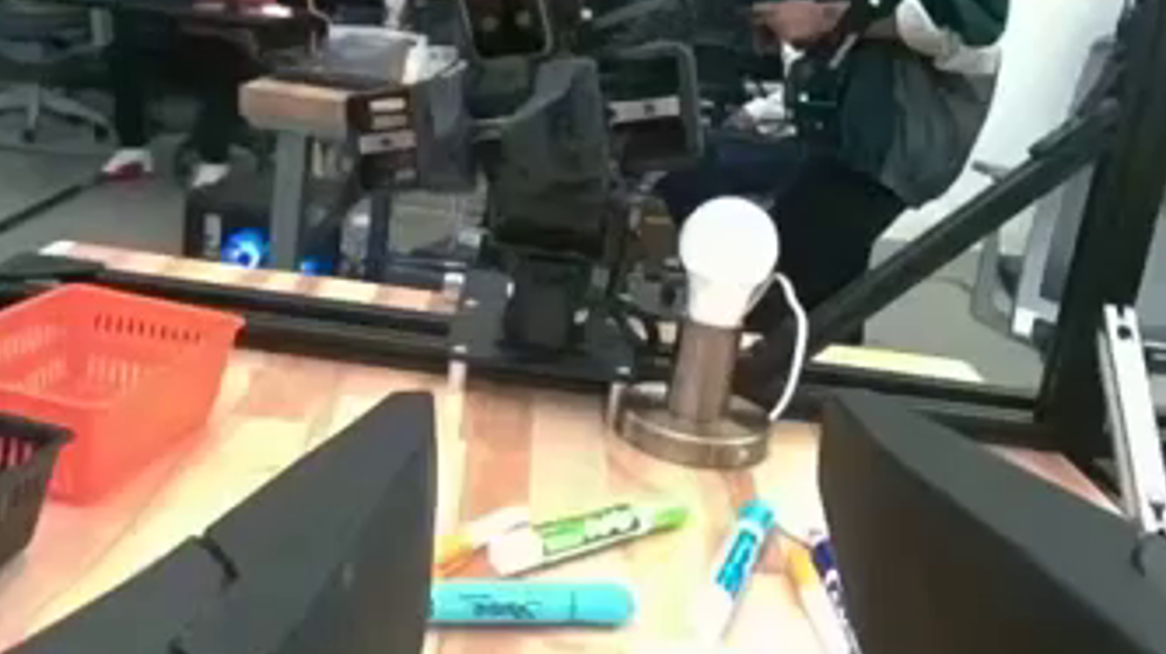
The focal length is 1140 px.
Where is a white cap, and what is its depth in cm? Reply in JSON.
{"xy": [726, 243], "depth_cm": 67.2}
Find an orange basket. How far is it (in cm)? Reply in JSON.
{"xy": [96, 361], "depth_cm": 65.9}
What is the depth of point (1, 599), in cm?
45.0
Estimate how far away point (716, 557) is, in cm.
54.1
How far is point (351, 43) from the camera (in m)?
2.43
